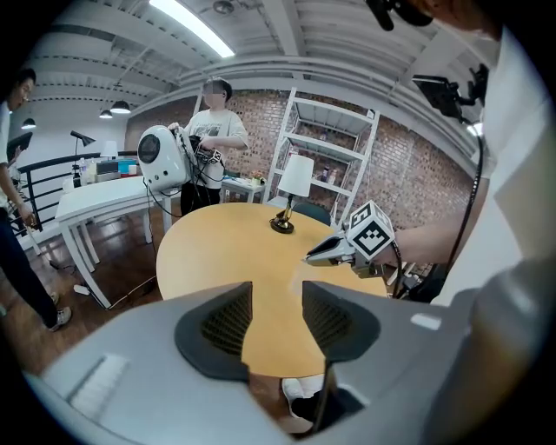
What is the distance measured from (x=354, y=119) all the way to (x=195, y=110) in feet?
9.026

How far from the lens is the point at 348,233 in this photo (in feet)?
0.756

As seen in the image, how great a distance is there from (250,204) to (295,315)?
820 mm

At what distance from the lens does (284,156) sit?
211.6 centimetres

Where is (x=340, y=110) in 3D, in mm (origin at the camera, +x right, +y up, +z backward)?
(706, 1273, -1159)

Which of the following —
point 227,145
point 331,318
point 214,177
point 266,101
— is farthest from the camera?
point 266,101

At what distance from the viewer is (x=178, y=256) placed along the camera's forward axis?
34.0cm

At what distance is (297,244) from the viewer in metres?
0.613

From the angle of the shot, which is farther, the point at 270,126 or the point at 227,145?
the point at 270,126

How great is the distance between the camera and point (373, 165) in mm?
1898

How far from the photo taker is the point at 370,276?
0.263m

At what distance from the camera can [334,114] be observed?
1.312 metres

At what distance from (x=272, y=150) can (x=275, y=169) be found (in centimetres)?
94.7

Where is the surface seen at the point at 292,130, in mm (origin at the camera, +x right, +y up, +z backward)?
(202, 1440, -1837)

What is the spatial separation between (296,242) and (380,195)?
2289 mm

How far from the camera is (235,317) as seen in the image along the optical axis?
0.294 ft

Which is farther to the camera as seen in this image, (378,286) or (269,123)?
(269,123)

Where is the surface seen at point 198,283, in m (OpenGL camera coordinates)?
(-0.209, -0.162, -0.288)

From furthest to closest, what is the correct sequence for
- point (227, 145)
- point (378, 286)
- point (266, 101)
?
point (266, 101) → point (227, 145) → point (378, 286)

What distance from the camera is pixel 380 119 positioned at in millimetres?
1600

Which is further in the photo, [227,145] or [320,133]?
[320,133]

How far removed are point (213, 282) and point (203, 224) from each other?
1.083 feet

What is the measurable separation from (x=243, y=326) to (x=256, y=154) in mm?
2627
